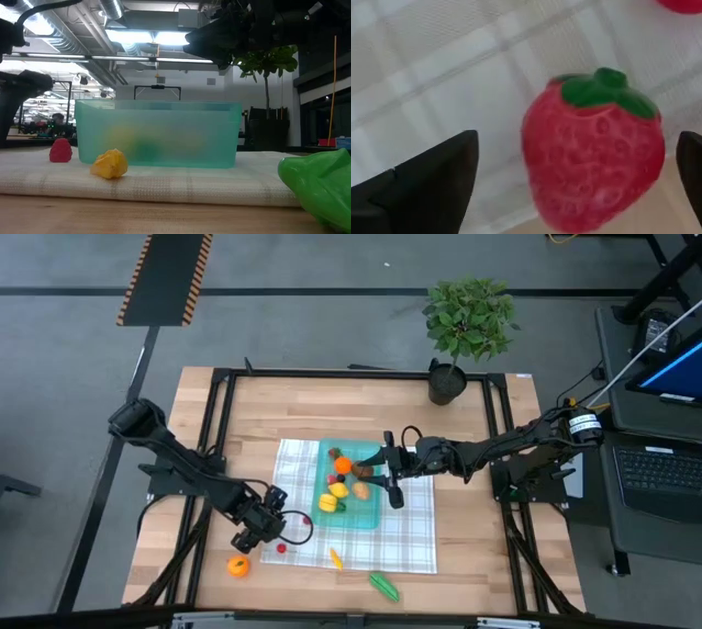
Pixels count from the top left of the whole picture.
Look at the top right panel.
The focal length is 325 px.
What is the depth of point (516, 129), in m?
0.117
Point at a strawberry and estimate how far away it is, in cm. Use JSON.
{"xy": [594, 153], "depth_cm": 7.8}
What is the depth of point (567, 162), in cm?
8.0
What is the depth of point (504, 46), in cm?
11.4
